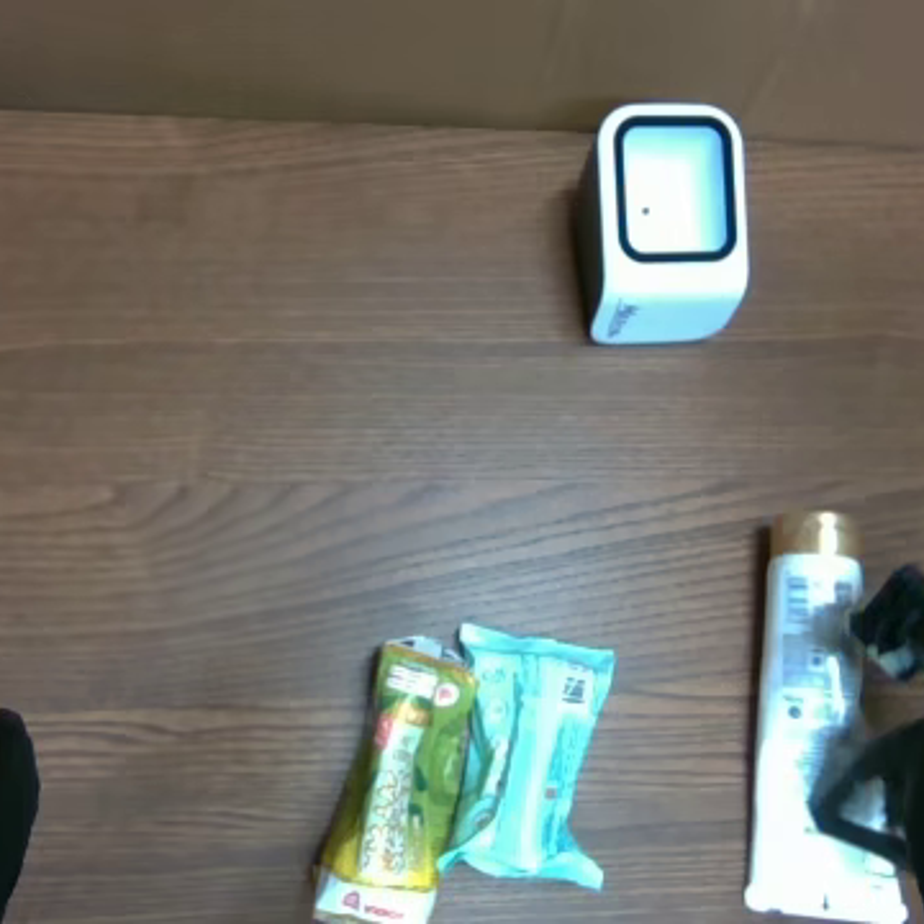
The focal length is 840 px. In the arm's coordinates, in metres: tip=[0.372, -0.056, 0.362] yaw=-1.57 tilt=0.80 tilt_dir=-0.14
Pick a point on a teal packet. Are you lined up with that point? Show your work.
Teal packet: pixel (542, 678)
Spot straight below the gripper: (362, 751)
Offset right in the image: about 0.094 m
Offset up in the image: about 0.038 m
Image right, in the arm's axes = (cos(yaw), sin(yaw)) = (cos(-1.57), sin(-1.57)) = (0.001, -1.000)
Image up, in the arm's axes = (-sin(yaw), cos(yaw)) = (1.000, 0.001)
Move = offset right * image right + offset up * image up = 0.094 * (0.001, -1.000) + 0.038 * (1.000, 0.001) = (0.038, -0.094) m
Target = tip + move = (0.372, -0.056) + (0.038, -0.094) = (0.410, -0.150) m
Length of the move = sqrt(0.038^2 + (-0.094)^2) = 0.101 m
Lined up (within 0.02 m)? 0.101 >= 0.02, so no
